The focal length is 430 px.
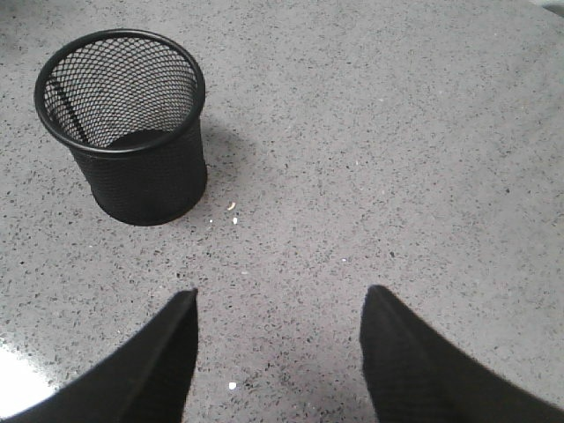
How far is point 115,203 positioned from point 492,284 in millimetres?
269

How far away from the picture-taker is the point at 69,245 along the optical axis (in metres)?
0.292

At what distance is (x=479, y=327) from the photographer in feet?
0.985

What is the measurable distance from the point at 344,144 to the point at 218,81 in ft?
0.401

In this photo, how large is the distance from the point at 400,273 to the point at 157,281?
17.0cm

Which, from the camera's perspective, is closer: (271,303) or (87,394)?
(87,394)

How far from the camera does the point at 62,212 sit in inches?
11.86

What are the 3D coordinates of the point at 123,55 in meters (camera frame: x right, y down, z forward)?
(-0.100, -0.091, 0.270)

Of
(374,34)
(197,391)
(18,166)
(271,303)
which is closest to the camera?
(197,391)

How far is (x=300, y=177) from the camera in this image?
1.115 ft

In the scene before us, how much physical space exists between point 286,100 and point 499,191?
19.2 cm

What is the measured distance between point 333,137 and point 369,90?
66 mm

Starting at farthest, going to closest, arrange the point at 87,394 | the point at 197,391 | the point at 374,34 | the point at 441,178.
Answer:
the point at 374,34 > the point at 441,178 > the point at 197,391 > the point at 87,394

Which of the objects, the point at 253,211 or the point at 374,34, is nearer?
the point at 253,211

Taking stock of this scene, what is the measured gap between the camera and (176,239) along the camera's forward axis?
30.3 cm

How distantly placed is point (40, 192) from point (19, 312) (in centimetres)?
8.4

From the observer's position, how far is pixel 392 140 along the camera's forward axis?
368mm

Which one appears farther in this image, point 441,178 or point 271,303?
point 441,178

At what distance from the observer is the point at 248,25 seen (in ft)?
1.350

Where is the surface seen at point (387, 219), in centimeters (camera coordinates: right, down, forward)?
(7.8, 1.3, 33.1)

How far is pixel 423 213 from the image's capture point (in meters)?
0.337

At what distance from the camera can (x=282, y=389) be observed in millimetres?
267

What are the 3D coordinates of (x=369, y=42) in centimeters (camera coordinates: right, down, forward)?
(8.2, -15.5, 42.1)
